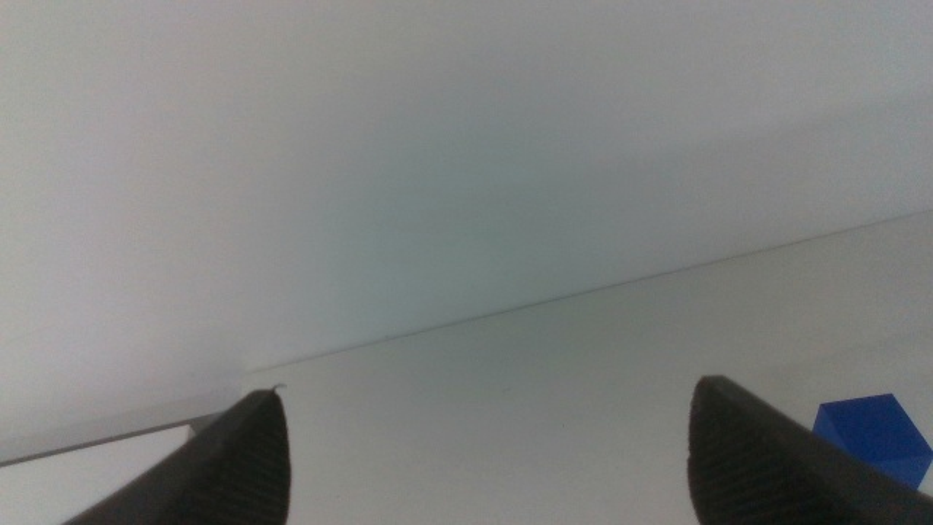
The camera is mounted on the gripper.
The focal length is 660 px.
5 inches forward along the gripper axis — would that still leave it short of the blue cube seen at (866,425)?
Yes.
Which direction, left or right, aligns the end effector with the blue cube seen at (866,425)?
Right.
